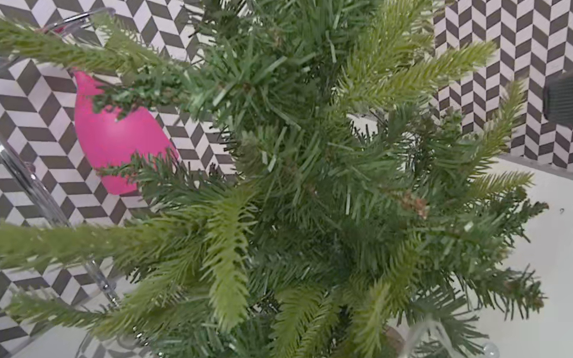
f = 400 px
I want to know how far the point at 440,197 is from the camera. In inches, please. 8.8 inches.
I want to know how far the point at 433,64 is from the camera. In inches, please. 6.8 inches.
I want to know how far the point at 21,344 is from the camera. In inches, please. 24.5 inches.
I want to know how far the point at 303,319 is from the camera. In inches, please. 8.2 inches.
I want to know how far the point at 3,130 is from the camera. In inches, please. 20.9 inches.
